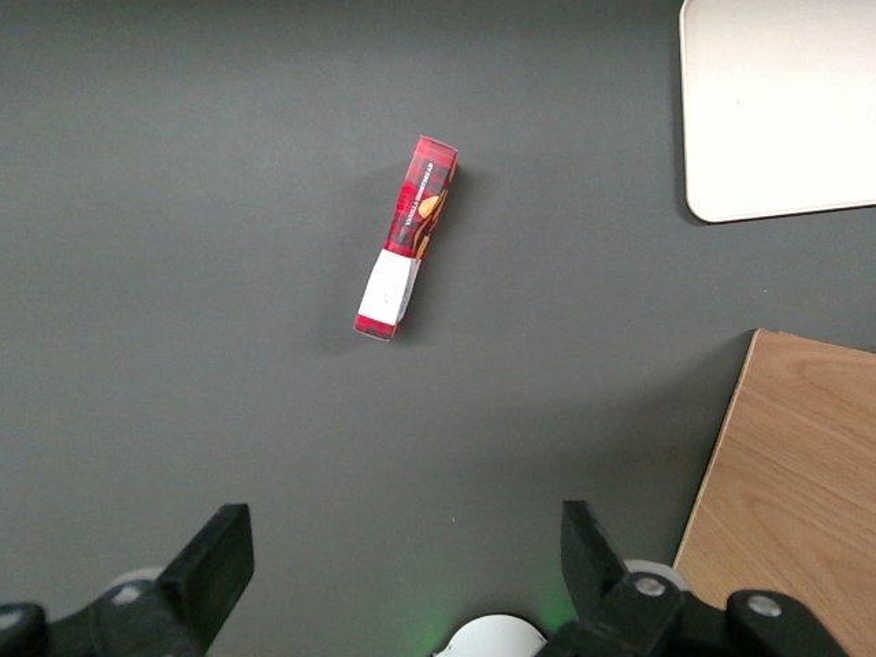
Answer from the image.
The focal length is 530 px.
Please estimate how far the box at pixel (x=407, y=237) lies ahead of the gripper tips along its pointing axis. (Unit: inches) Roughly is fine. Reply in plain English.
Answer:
The forward offset of the box at pixel (x=407, y=237) from the gripper's fingertips along the tool axis is 16 in.
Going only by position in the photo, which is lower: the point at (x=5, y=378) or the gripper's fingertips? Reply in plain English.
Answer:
The gripper's fingertips are lower in the photo.
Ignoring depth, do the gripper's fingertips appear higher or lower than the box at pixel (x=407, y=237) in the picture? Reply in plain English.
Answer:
In the picture, the gripper's fingertips appear lower than the box at pixel (x=407, y=237).
